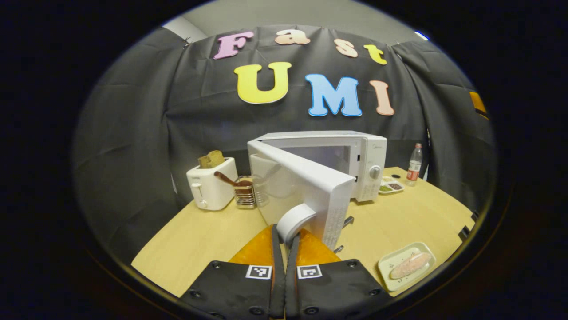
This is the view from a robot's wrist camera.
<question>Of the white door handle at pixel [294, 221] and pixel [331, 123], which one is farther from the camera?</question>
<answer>Pixel [331, 123].</answer>
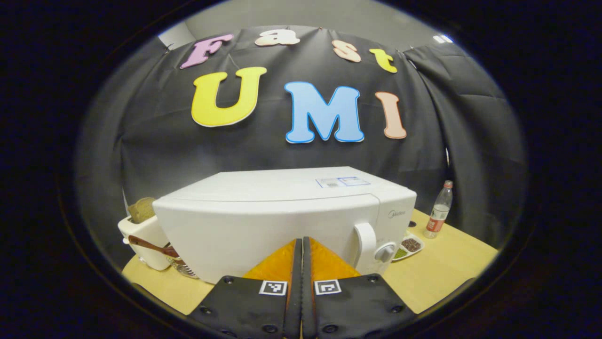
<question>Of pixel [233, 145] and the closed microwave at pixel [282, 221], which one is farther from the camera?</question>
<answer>Pixel [233, 145].</answer>
